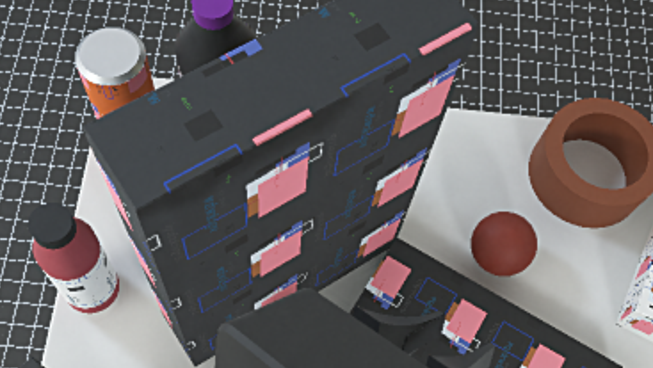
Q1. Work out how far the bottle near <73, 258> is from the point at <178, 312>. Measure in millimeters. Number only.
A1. 105

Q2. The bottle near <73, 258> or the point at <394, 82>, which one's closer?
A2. point at <394, 82>

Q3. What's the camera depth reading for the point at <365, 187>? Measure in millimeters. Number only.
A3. 520

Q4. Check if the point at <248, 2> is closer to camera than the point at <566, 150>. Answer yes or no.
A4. no

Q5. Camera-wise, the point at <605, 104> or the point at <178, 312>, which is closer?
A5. point at <178, 312>

